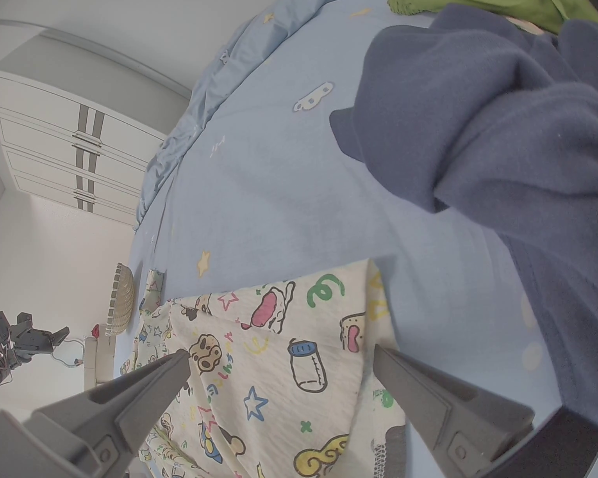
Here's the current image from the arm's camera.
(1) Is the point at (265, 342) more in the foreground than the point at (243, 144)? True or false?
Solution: True
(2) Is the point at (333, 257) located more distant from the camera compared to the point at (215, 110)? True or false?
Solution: False
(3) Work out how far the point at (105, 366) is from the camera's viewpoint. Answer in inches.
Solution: 68.2
